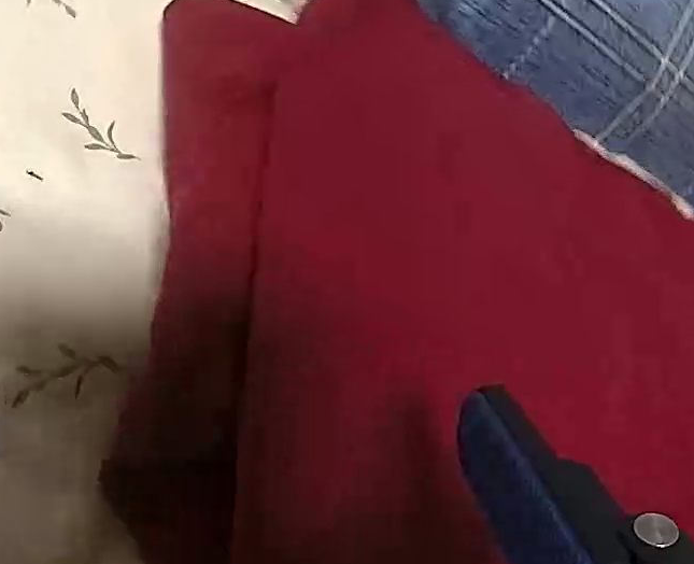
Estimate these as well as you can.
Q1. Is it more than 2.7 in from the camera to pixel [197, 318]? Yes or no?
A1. Yes.

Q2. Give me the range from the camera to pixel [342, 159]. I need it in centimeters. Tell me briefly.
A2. From the lens, pixel [342, 159] is about 15.8 cm away.

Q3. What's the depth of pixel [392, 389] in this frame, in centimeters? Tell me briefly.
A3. The camera is separated from pixel [392, 389] by 14.2 cm.

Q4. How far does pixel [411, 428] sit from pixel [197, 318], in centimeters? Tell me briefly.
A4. The segment joining pixel [197, 318] and pixel [411, 428] has a length of 5.1 cm.

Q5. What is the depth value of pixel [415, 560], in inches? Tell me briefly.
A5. The range from the camera to pixel [415, 560] is 5.1 in.

